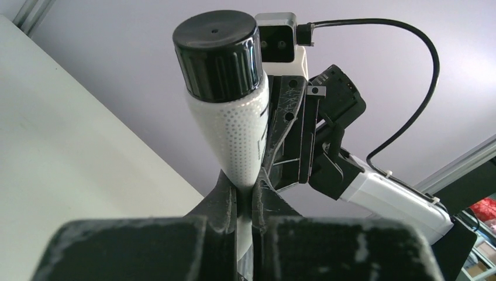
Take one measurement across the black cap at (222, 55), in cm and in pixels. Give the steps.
Physical size: about 2.3 cm
Edges: (180, 65), (259, 47)
Size in the image = sqrt((259 - 180)^2 + (65 - 47)^2) = 81 px
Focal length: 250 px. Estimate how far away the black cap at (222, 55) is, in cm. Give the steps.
Distance from the camera = focal length * physical size / size in the image = 250 * 2.3 / 81 = 7.1 cm
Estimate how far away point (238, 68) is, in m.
0.070
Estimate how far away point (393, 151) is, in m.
0.688
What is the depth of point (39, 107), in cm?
47.5
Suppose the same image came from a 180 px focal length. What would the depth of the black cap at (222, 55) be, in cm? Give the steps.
Distance from the camera = focal length * physical size / size in the image = 180 * 2.3 / 81 = 5.1 cm
